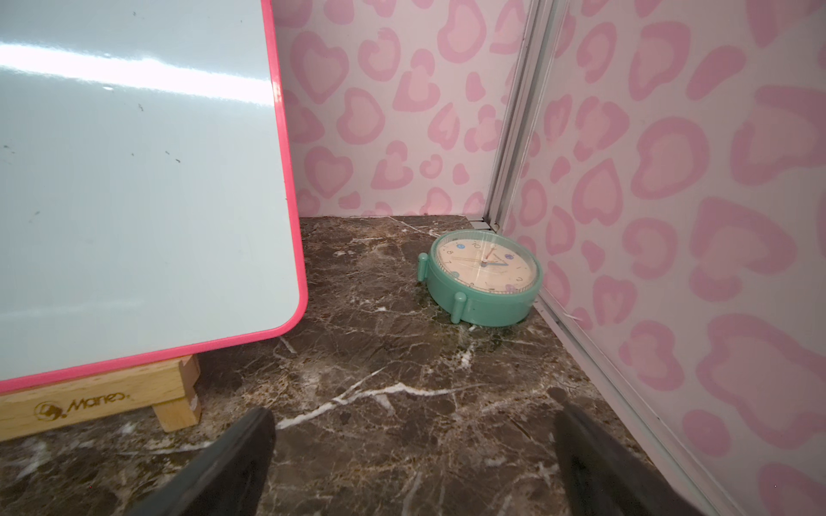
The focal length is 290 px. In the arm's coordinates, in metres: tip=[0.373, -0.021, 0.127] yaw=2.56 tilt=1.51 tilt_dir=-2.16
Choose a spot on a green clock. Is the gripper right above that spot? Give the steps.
Green clock: pixel (485, 275)
Spot straight below the gripper: below the image
Gap right in the image ≈ 0.081 m
Gap up in the image ≈ 0.197 m
Image right, in the arm's axes = (cos(yaw), sin(yaw)) = (cos(2.56), sin(2.56)) = (-0.836, 0.549)
Image up, in the arm's axes = (-sin(yaw), cos(yaw)) = (-0.549, -0.836)
Move = gap right × image right + gap up × image up = 0.081 × (-0.836, 0.549) + 0.197 × (-0.549, -0.836) = (-0.176, -0.120) m
Goal = tip + move = (0.373, -0.021) + (-0.176, -0.120) = (0.197, -0.141) m
Distance to move = √((-0.176)² + (-0.120)²) = 0.213 m
Lined up (within 0.02 m)? 0.213 ≥ 0.02, so no
